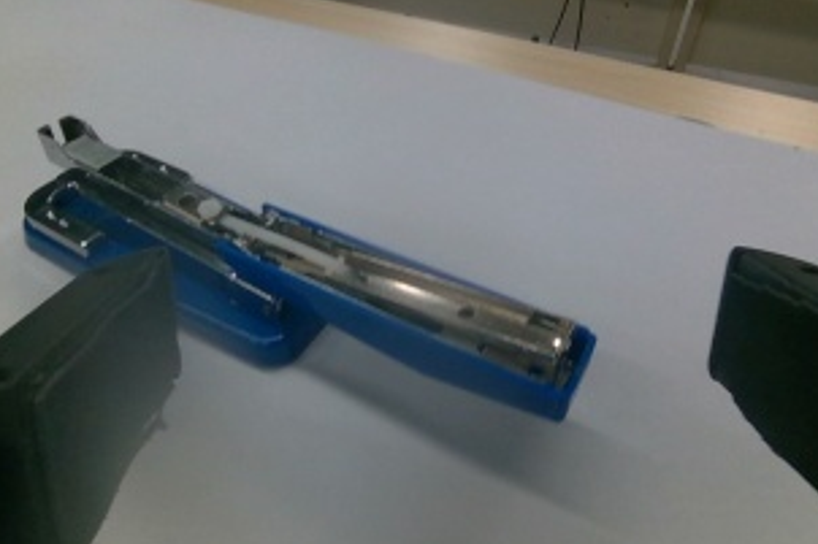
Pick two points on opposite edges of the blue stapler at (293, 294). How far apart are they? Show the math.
Real size ≈ 4.6 cm
Edges: (266, 363), (322, 225)
Size in the image = √((322 - 266)² + (363 - 225)²) = 149 px
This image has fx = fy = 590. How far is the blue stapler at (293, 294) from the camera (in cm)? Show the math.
Depth = focal length · real size / size in the image = 590 · 4.6 / 149 = 18.2 cm
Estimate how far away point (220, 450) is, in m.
0.165
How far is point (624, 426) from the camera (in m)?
0.169
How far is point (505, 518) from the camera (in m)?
0.150
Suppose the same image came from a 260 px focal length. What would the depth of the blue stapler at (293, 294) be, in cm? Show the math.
Depth = focal length · real size / size in the image = 260 · 4.6 / 149 = 8.0 cm
